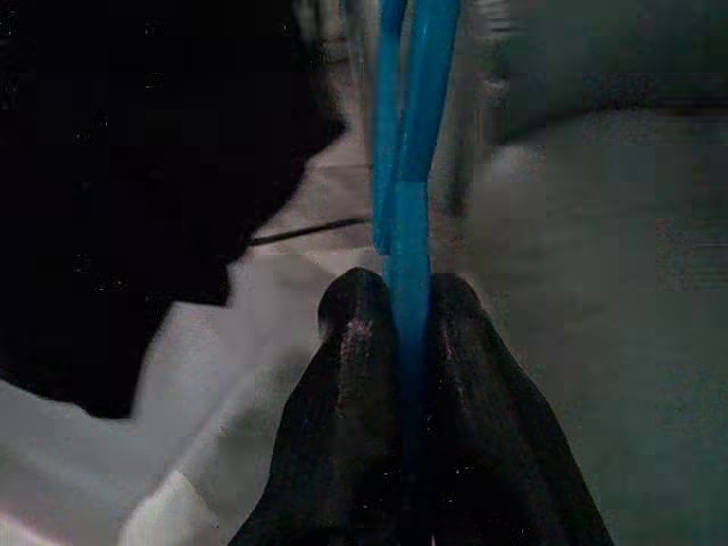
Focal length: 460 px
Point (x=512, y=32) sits 45.4 centimeters from the camera.
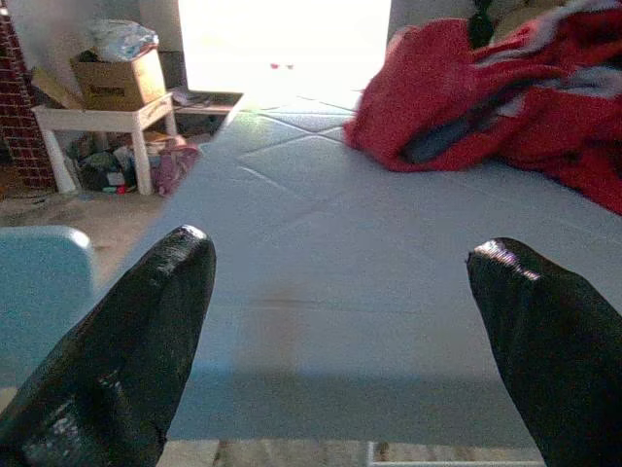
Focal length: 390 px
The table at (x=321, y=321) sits 17.2 centimeters from the camera.
